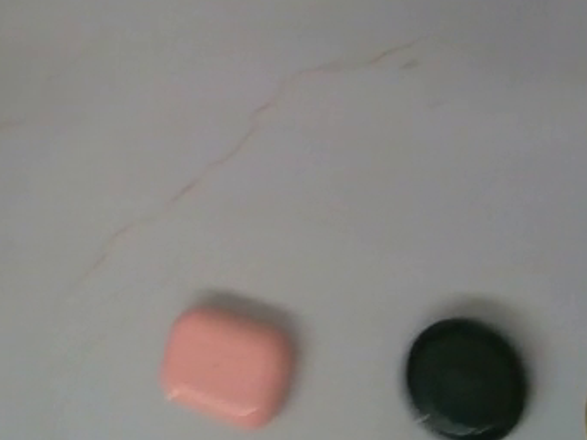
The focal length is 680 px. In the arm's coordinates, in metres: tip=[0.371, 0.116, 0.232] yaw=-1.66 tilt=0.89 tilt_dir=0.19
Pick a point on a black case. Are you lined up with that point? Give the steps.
Black case: at (467, 378)
Spot straight below the gripper: (413, 401)
Error right in the image ≈ 0.022 m
Error up in the image ≈ 0.008 m
Image right, in the arm's axes = (cos(yaw), sin(yaw)) = (cos(-1.66), sin(-1.66)) = (-0.089, -0.996)
Image up, in the arm's axes = (-sin(yaw), cos(yaw)) = (0.996, -0.089)
Move = error right × image right + error up × image up = 0.022 × (-0.089, -0.996) + 0.008 × (0.996, -0.089) = (0.006, -0.023) m
New position = tip + move = (0.371, 0.116) + (0.006, -0.023) = (0.377, 0.093) m
Distance to move = √(0.006² + (-0.023)²) = 0.024 m
Lined up (within 0.02 m)? 0.024 ≥ 0.02, so no
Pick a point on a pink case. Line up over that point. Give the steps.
Pink case: at (232, 363)
Spot straight below the gripper: (413, 401)
Error right in the image ≈ -0.078 m
Error up in the image ≈ 0.015 m
Image right, in the arm's axes = (cos(yaw), sin(yaw)) = (cos(-1.66), sin(-1.66)) = (-0.089, -0.996)
Image up, in the arm's axes = (-sin(yaw), cos(yaw)) = (0.996, -0.089)
Move = error right × image right + error up × image up = -0.078 × (-0.089, -0.996) + 0.015 × (0.996, -0.089) = (0.022, 0.076) m
New position = tip + move = (0.371, 0.116) + (0.022, 0.076) = (0.393, 0.192) m
Distance to move = √(0.022² + 0.076²) = 0.079 m
Lined up before moving (within 0.02 m)? 0.079 ≥ 0.02, so no
